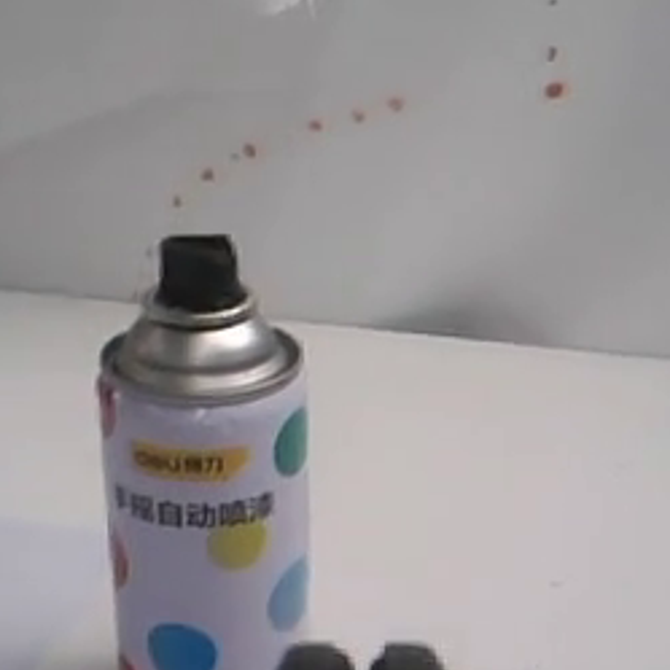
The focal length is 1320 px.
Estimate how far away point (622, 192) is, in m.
0.668
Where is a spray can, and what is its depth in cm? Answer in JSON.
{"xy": [200, 386], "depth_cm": 35.7}
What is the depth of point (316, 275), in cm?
73.0
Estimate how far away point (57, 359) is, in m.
0.694
